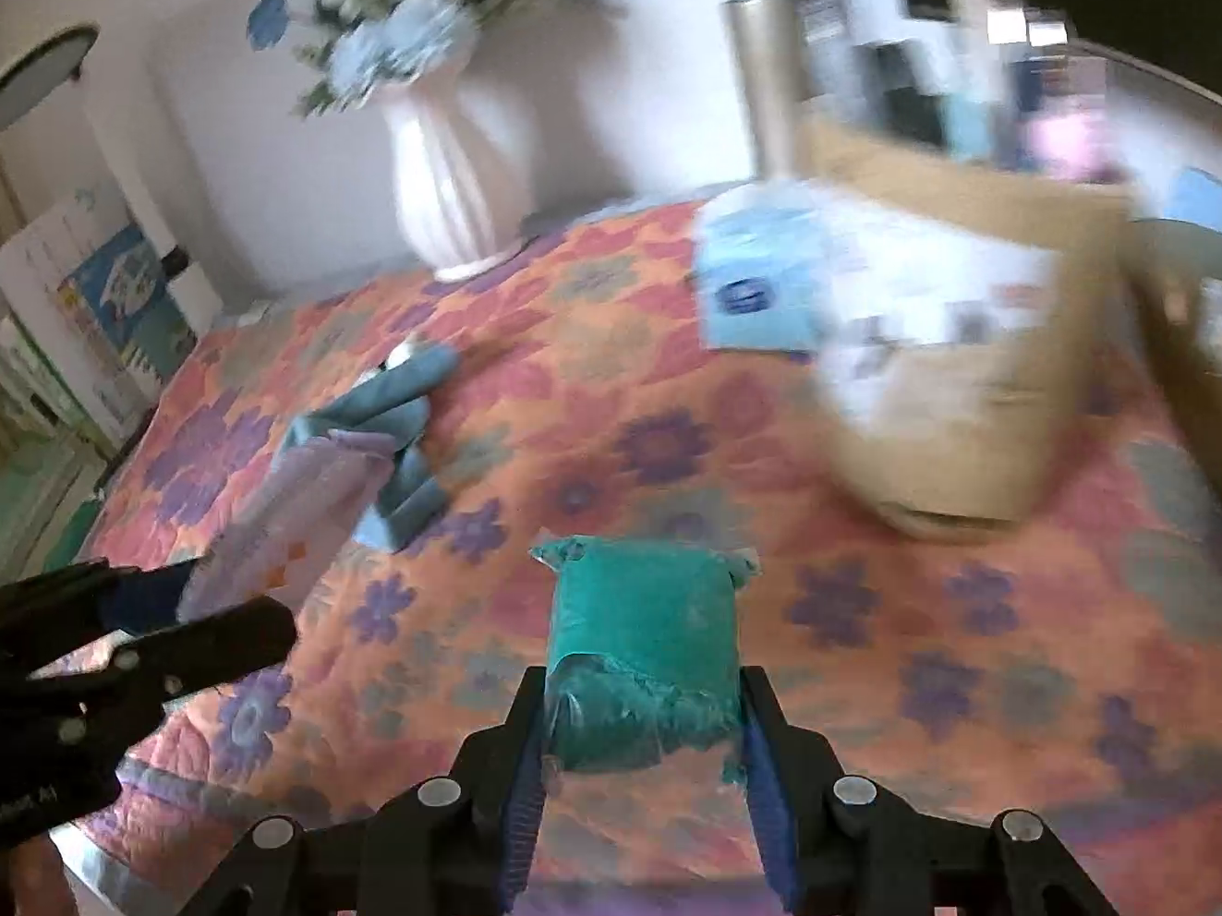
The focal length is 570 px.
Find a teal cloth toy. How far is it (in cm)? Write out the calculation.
Pixel: (644, 647)
Edge pixels: (547, 656), (736, 645)
Span in pixels = sqrt((736 - 547)^2 + (656 - 645)^2) = 189 px
Actual span ≈ 3.6 cm
Distance from the camera = focal length * actual span / span in pixels = 570 * 3.6 / 189 = 10.9 cm
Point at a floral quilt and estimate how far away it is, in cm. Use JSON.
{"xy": [1101, 668], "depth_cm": 12.9}
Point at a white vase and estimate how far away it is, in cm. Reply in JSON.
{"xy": [459, 197], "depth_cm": 33.6}
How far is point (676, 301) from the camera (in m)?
0.297
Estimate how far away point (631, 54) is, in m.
0.341
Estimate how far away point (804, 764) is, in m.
0.080
